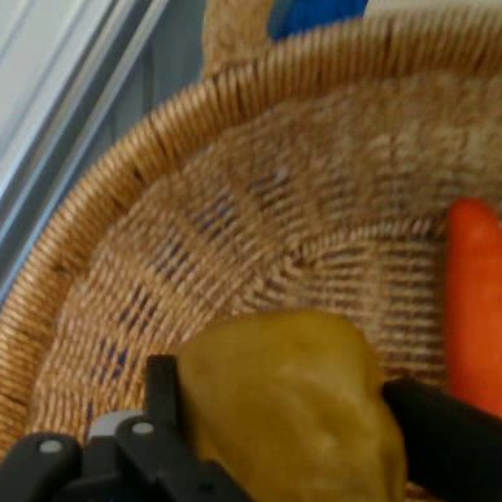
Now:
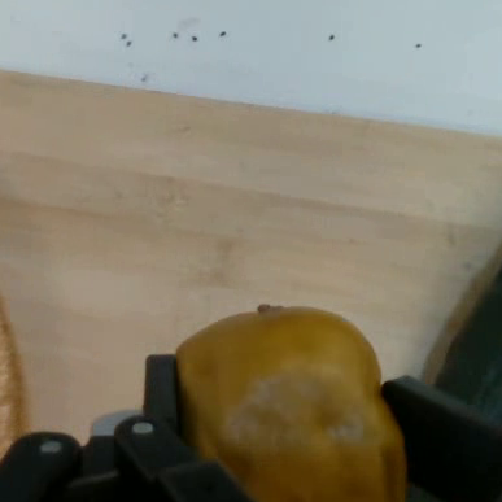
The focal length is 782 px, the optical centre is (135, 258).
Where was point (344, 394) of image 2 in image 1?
moved
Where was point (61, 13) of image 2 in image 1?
out of view
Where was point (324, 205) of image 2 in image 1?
out of view
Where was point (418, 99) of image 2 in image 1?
out of view
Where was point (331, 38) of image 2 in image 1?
out of view
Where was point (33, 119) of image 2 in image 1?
out of view
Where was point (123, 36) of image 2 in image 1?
out of view
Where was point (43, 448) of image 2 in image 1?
on the gripper
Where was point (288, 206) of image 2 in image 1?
out of view
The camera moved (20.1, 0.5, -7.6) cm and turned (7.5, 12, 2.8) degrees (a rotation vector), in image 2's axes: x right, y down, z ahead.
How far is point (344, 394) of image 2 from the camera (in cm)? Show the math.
Same point in image 1: it moved, so can't triangulate
Depth by eye: about 15.3 cm
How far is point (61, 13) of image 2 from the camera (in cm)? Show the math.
Same point in image 1: out of view, so can't triangulate
Depth by eye: about 44.5 cm
